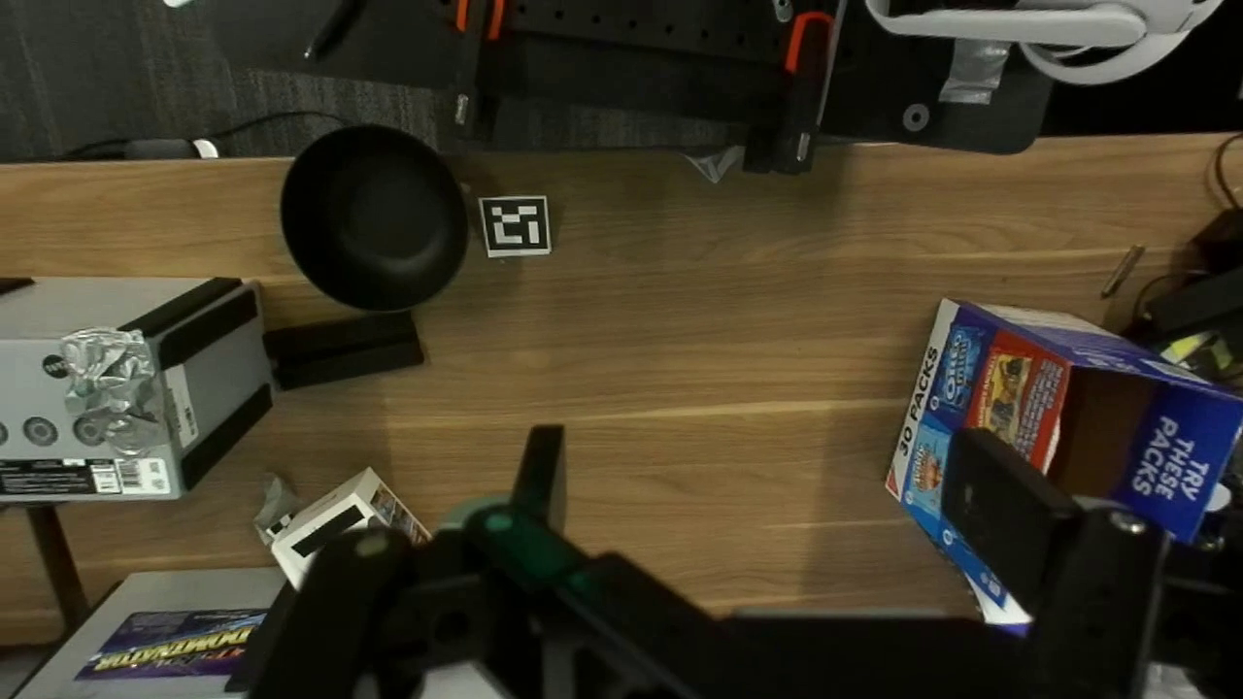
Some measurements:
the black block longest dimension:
15.8 cm
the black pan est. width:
17.0 cm
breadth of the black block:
6.3 cm
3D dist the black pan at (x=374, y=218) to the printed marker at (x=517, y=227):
14.5 cm
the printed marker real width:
6.7 cm
